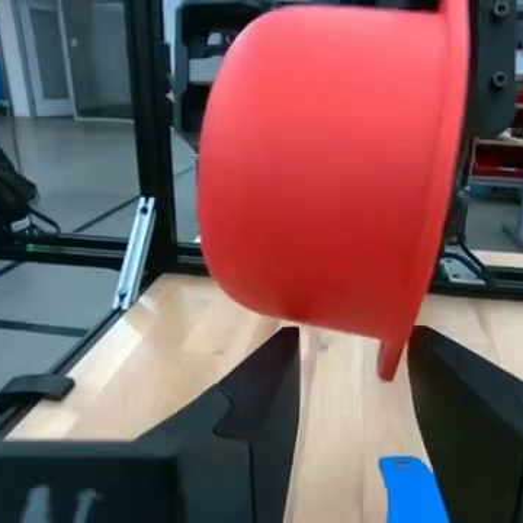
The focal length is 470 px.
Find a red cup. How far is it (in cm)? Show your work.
Pixel: (329, 144)
Edges: (201, 153), (450, 193)
Span in pixels = sqrt((450 - 201)^2 + (193 - 153)^2) = 252 px
Real span: about 4.7 cm
Depth = focal length * real span / span in pixels = 470 * 4.7 / 252 = 8.8 cm
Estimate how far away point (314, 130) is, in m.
0.084
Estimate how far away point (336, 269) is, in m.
0.090
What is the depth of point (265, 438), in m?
0.065
